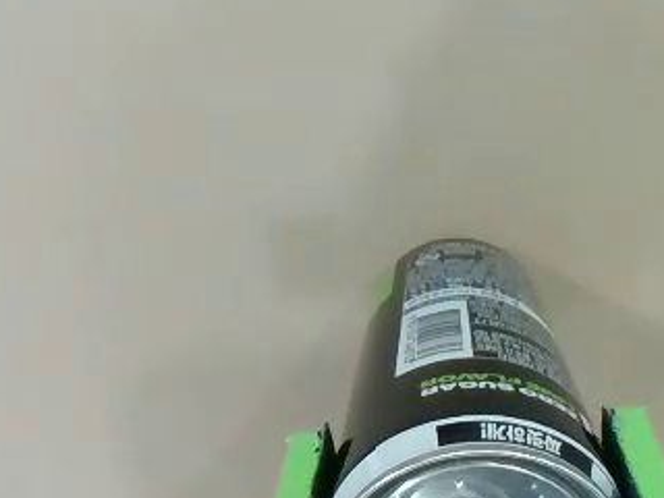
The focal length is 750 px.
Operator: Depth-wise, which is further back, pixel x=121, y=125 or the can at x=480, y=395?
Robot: Pixel x=121, y=125
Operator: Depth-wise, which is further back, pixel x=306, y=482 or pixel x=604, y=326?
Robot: Pixel x=604, y=326
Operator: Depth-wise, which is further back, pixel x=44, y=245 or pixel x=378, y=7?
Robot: Pixel x=44, y=245
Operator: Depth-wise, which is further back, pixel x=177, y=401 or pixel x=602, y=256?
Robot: Pixel x=177, y=401
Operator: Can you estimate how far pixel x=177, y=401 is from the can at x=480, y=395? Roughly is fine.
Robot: 19 centimetres
